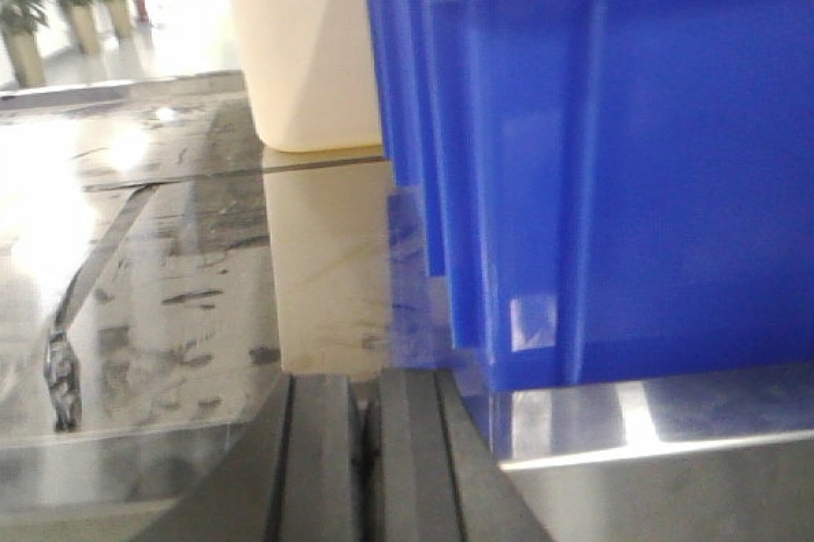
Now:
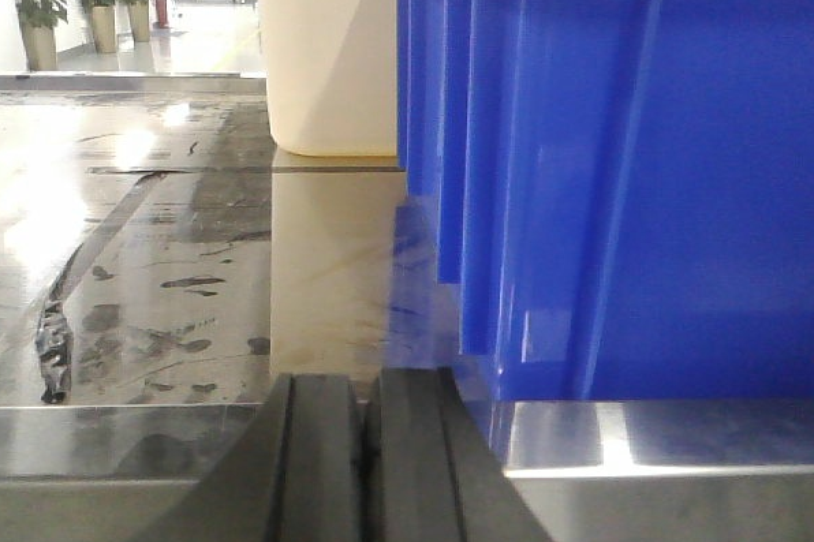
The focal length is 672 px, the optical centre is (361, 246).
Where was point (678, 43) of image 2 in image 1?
[632, 34]
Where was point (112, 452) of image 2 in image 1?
[122, 477]
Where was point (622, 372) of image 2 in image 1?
[610, 353]
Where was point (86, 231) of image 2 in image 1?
[85, 253]
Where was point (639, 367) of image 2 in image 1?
[627, 348]
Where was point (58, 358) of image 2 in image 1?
[66, 387]
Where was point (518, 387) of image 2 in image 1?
[511, 377]
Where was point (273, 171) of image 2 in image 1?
[263, 172]
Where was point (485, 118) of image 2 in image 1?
[454, 121]
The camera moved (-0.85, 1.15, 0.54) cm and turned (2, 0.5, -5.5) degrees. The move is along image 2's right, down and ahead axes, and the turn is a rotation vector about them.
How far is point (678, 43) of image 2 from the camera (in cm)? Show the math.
Same point in image 1: (632, 34)
Lens distortion: small
With the camera's turn undone = (632, 34) rotated by (-2, -0.5, 5.5) degrees = (640, 86)
Parallax in y = 86 - 43 = 43 px
Pixels from centre = 86 - 246 = -160 px
Depth = (focal length × move down - pixels from centre × move ahead) / parallax = (672 × 1.15 - (-160) × 0.54) / 43 = (772.8 - (-86.4)) / 43 = 859.2 / 43 = 20.0 cm
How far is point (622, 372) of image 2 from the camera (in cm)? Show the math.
Same point in image 1: (610, 353)
Lens distortion: small
With the camera's turn undone = (610, 353) rotated by (-2, -0.5, 5.5) degrees = (592, 400)
Parallax in x = 592 - 622 = -30 px
Pixels from centre = 592 - 361 = 231 px
Depth = (focal length × move right - pixels from centre × move ahead) / parallax = (672 × (-0.85) - 231 × 0.54) / (-30) = (-571.2 - 124.74) / (-30) = -695.94 / (-30) = 23.2 cm
